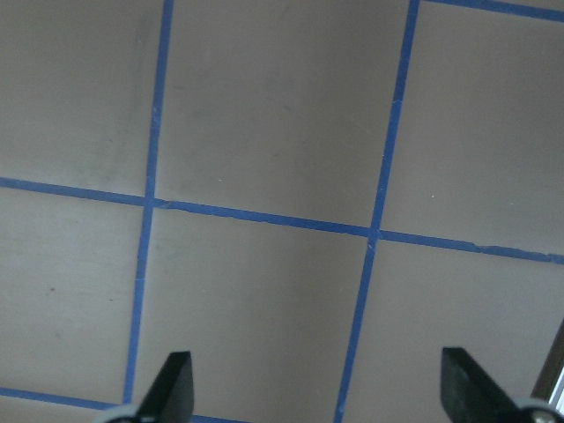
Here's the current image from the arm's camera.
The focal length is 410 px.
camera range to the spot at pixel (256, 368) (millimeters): 453
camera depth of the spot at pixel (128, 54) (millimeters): 405
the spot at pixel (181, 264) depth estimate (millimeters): 436
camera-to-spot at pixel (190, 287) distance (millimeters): 440
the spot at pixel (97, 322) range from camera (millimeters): 447
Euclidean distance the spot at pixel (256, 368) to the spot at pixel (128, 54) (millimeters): 355
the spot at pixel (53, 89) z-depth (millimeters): 410
